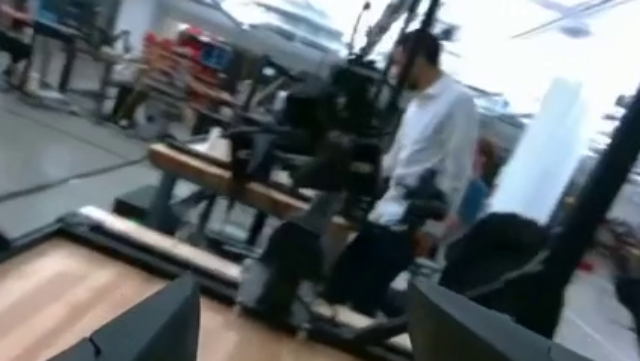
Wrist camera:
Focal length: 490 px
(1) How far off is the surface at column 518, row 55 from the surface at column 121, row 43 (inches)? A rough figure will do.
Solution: 153 in.
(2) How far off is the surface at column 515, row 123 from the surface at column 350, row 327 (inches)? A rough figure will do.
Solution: 178 in.
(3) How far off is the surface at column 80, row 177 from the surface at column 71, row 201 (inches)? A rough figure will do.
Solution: 23 in.
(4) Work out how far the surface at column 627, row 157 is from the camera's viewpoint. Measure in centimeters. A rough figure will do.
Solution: 70 cm.
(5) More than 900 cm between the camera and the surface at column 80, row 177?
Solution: No.
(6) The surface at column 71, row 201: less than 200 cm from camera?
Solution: No.
